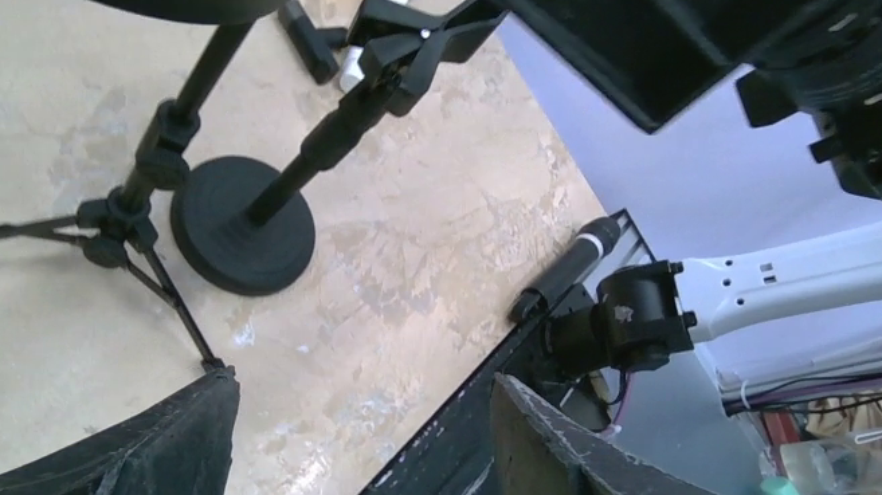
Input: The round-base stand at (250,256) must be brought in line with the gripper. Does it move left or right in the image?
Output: right
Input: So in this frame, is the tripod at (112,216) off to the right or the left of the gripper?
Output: left
